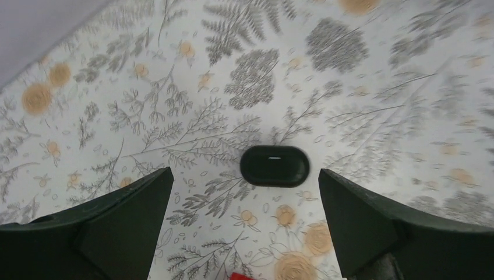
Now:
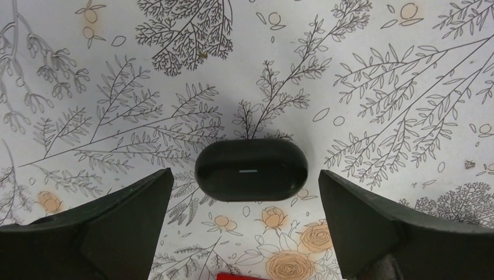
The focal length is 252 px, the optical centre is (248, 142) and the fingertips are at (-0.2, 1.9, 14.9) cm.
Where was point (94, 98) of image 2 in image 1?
[190, 117]
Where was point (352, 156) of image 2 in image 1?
[339, 168]
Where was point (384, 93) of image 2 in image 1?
[354, 129]
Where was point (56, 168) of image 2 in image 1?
[145, 160]
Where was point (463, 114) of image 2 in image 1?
[402, 145]
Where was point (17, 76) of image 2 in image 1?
[153, 102]
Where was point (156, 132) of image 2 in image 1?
[219, 141]
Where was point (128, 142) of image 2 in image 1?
[199, 146]
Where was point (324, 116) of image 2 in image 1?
[321, 139]
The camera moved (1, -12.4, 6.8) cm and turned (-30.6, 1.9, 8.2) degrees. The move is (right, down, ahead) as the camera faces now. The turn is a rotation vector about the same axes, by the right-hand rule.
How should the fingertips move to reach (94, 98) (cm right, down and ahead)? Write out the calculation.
Match in image 1: (190, 117)
Lens distortion: small
With the camera's turn undone = (190, 117) rotated by (30.6, -1.9, -8.2) degrees = (152, -31)
Parallax in y = -31 - 98 = -129 px
Pixels from centre = -31 - 142 = -173 px
Depth = (focal length × move down - pixels from centre × move ahead) / parallax = (252 × (-12.4) - (-173) × 6.8) / (-129) = (-3124.8 - (-1176.4)) / (-129) = -1948.4 / (-129) = 15.1 cm
Right of the camera = (x - centre x) × depth / focal length = (94 - 248) × 15.1 / 252 = -9.2 cm
Down from the camera = (y - centre y) × depth / focal length = (98 - 142) × 15.1 / 252 = -2.6 cm
Offset = (right, down, depth) - fingertips = (-9.2, -2.6, 15.1) - (-0.2, 1.9, 14.9) = (-9.0, -4.5, 0.2) cm
Is that point where the fingertips would close? no
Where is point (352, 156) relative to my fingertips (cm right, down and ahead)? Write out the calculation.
Match in image 1: (339, 168)
Lens distortion: small
With the camera's turn undone = (339, 168) rotated by (30.6, -1.9, -8.2) degrees = (331, 12)
Parallax in y = 12 - 156 = -144 px
Pixels from centre = 12 - 142 = -130 px
Depth = (focal length × move down - pixels from centre × move ahead) / parallax = (252 × (-12.4) - (-130) × 6.8) / (-144) = (-3124.8 - (-884)) / (-144) = -2240.8 / (-144) = 15.6 cm
Right of the camera = (x - centre x) × depth / focal length = (352 - 248) × 15.6 / 252 = 6.4 cm
Down from the camera = (y - centre y) × depth / focal length = (156 - 142) × 15.6 / 252 = 0.9 cm
Offset = (right, down, depth) - fingertips = (6.4, 0.9, 15.6) - (-0.2, 1.9, 14.9) = (6.6, -1.0, 0.7) cm
Is that point where the fingertips would close? no
